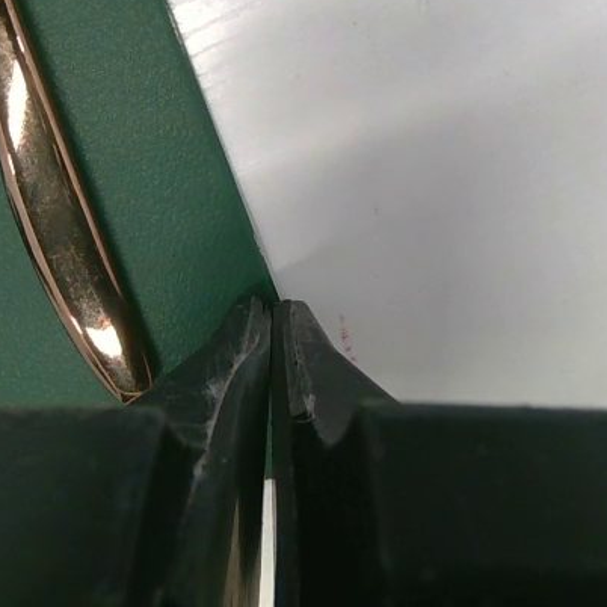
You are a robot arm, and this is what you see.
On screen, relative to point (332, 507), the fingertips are higher.
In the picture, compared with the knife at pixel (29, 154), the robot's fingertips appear lower.
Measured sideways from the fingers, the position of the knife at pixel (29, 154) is 53 millimeters to the left.
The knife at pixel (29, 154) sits 131 millimeters from the camera.
